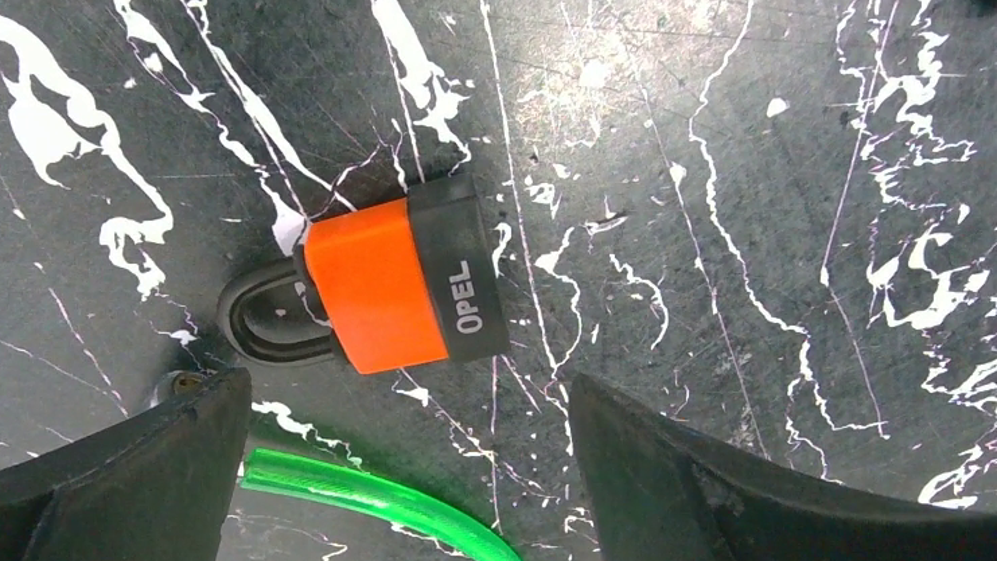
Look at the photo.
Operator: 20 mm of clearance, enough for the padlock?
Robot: no
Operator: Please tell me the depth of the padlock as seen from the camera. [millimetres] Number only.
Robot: 131
